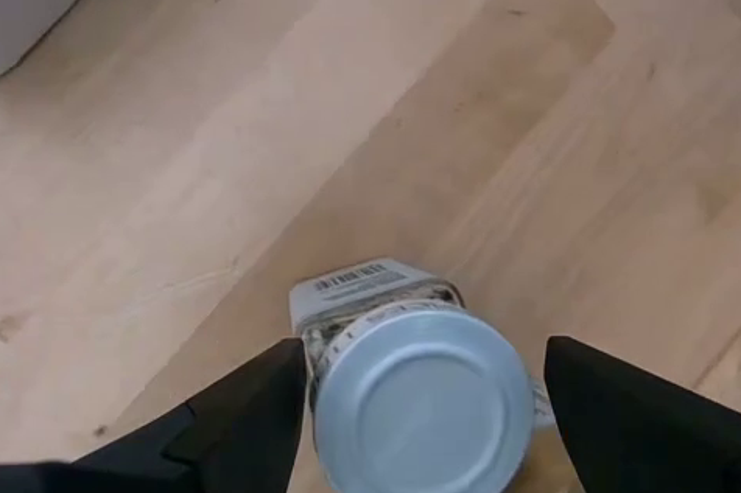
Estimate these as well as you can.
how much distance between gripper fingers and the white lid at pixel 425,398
That's about 1.5 cm.
